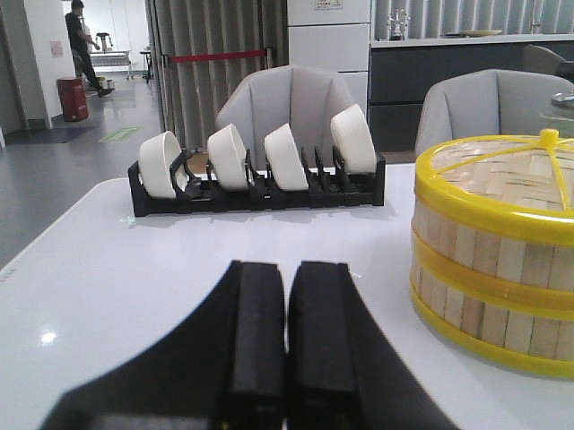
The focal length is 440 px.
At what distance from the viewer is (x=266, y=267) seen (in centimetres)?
11.3

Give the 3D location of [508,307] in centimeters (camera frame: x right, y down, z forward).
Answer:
(17.5, 8.9, 35.1)

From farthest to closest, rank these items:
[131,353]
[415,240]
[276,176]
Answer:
[276,176] → [415,240] → [131,353]

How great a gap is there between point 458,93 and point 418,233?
0.771 m

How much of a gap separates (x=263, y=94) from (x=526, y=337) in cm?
130.7

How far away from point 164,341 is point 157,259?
0.515 meters

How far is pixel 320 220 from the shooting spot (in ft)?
2.196

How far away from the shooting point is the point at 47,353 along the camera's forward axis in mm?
404

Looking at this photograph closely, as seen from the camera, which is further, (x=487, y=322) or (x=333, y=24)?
(x=333, y=24)

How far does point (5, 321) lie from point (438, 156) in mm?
468

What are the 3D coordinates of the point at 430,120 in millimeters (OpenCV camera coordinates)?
(338, -177, 1044)

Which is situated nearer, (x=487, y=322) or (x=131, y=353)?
(x=487, y=322)

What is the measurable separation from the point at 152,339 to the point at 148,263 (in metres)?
0.158

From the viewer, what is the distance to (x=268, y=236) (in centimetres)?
62.2

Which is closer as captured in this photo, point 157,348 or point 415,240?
point 157,348

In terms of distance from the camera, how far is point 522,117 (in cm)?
106.9

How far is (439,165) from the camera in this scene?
16.39 inches

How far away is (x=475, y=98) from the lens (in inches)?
42.97

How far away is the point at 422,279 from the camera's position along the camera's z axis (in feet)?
1.396

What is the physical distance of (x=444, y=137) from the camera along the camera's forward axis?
103.1cm

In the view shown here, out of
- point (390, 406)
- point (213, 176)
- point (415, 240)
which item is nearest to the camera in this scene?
point (390, 406)

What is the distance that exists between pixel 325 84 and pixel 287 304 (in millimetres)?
1148

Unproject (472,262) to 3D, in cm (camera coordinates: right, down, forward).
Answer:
(15.1, 5.5, 36.2)
